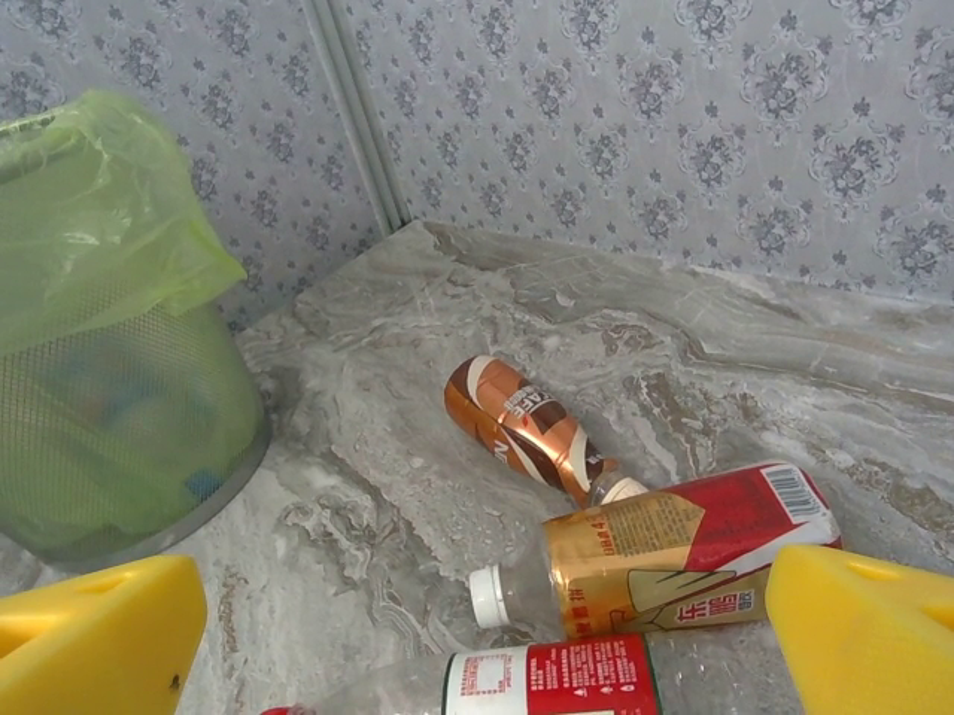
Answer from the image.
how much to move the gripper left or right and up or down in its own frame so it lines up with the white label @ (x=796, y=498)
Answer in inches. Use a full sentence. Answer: In the gripper's own frame, pointing the fingers straight at the white label @ (x=796, y=498) calls for a shift of 6 in right and 4 in down.
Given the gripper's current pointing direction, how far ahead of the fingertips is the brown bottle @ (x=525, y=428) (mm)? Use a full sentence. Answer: The along-axis distance from the fingertips to the brown bottle @ (x=525, y=428) works out to 259 mm.
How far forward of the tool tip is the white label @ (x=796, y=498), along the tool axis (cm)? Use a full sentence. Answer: The gripper's remaining advance to be level with the white label @ (x=796, y=498) is 16 cm.
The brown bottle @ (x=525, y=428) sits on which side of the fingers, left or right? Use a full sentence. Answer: The lateral correction needed for the brown bottle @ (x=525, y=428) is to the right.
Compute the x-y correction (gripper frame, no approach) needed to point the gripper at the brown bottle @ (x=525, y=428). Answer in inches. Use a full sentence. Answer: The sideways and vertical offset from the gripper's axis to the brown bottle @ (x=525, y=428) is 1 in right and 5 in down.
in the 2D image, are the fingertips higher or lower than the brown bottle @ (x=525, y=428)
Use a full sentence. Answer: The fingertips are lower in the 2D image.
